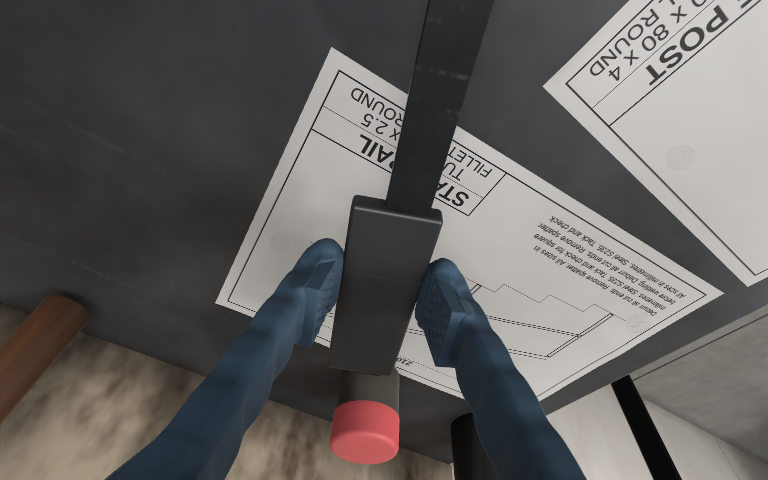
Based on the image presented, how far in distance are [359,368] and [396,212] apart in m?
0.105

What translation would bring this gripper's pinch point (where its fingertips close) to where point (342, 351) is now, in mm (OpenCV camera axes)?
(-21, 40, 28)

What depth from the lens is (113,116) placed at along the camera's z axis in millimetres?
207

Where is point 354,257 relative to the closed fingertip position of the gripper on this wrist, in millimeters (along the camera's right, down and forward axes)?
(-11, -12, -13)

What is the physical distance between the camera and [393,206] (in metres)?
0.150

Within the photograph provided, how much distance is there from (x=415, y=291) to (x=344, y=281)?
0.106ft

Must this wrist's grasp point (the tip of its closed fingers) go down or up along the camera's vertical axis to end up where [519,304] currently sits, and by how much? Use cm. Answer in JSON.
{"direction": "down", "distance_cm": 2.8}

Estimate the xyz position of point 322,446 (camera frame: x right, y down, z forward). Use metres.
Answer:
(-0.061, 0.205, 0.381)

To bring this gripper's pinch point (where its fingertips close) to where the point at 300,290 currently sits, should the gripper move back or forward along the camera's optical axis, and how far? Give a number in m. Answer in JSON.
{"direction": "back", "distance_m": 0.041}

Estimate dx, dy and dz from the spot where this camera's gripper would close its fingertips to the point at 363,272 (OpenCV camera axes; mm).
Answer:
(-7, -5, -8)

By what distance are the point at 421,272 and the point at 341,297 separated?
4.0 cm

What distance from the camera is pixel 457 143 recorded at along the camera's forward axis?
0.205 metres

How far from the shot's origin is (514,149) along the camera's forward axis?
0.677 feet

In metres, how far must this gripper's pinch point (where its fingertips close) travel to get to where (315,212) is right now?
0.083

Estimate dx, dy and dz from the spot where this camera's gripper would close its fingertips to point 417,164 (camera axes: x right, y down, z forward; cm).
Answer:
(1.4, -4.6, -3.8)

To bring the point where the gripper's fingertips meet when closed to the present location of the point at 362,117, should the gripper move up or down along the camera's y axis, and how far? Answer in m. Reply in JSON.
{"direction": "up", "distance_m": 0.083}

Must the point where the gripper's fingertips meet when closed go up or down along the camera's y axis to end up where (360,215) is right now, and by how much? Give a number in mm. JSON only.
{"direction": "up", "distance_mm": 29}

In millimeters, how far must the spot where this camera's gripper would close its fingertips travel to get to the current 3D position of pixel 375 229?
33

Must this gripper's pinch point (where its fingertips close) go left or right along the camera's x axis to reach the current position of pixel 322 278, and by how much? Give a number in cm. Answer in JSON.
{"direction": "left", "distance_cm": 2.1}

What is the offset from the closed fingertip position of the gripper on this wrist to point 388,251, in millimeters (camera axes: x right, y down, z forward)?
(3, -14, -16)
